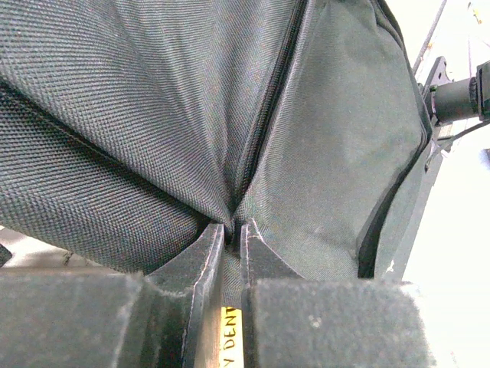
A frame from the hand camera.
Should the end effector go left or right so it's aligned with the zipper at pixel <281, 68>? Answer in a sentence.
The side of the gripper that the zipper at pixel <281, 68> is on is the right.
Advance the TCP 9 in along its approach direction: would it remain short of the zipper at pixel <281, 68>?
No
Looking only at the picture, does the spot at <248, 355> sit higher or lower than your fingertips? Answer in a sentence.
The spot at <248, 355> is lower in the picture.
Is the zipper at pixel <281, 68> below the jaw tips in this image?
No.
